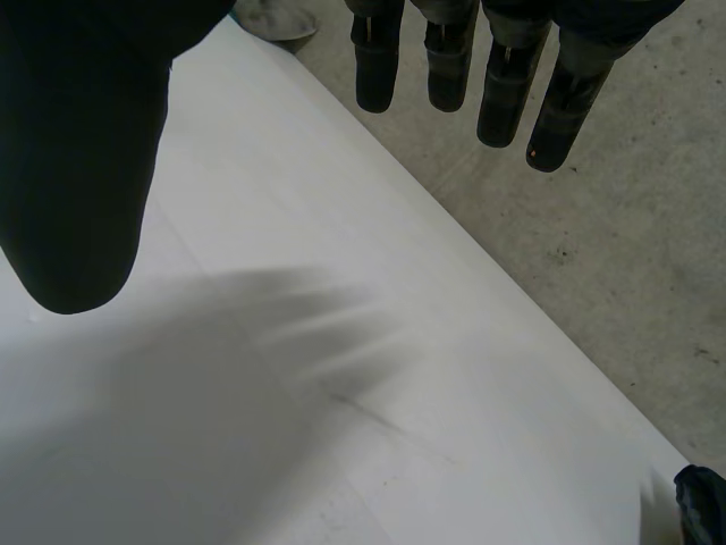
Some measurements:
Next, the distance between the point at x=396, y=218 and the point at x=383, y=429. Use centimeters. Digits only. 29.7
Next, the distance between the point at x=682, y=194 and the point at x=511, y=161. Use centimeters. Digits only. 21.9
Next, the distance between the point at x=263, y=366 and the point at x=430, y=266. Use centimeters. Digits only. 26.9
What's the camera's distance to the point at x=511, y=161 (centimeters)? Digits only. 66.0
